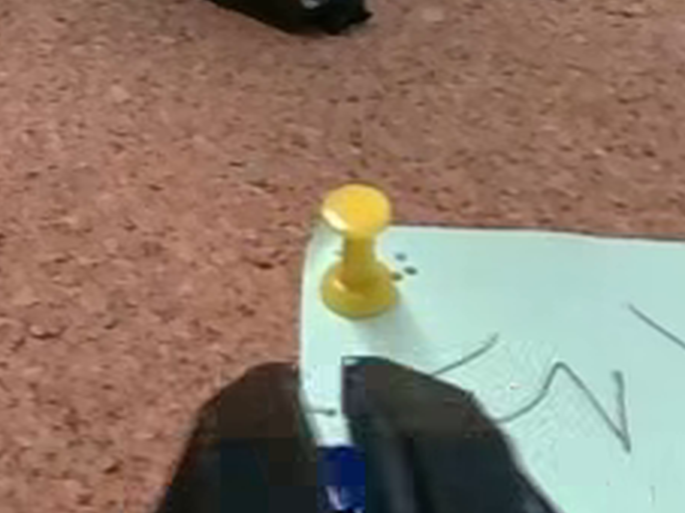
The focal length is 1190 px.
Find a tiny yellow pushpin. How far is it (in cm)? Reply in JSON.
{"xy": [357, 254], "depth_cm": 11.8}
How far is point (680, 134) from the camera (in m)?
0.144
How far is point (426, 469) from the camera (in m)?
0.080
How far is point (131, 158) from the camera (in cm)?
14.0
